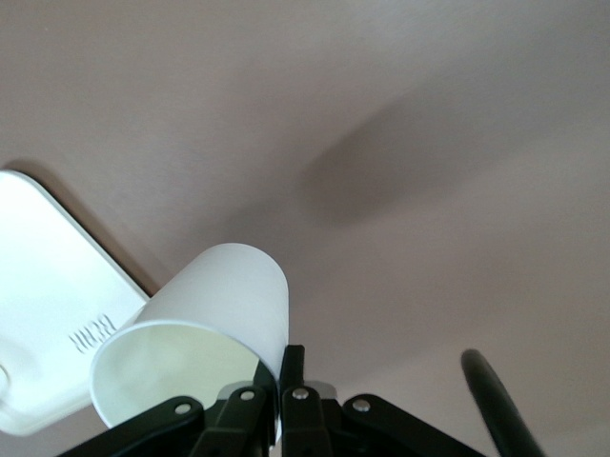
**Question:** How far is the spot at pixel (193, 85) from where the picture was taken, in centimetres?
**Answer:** Around 24.8 centimetres.

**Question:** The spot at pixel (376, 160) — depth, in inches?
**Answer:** That's 10.0 inches.

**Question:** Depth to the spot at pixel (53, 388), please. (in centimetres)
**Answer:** It's roughly 40.3 centimetres from the lens.

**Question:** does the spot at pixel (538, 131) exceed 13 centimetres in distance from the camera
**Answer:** Yes

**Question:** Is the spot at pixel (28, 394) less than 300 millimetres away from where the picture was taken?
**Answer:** No

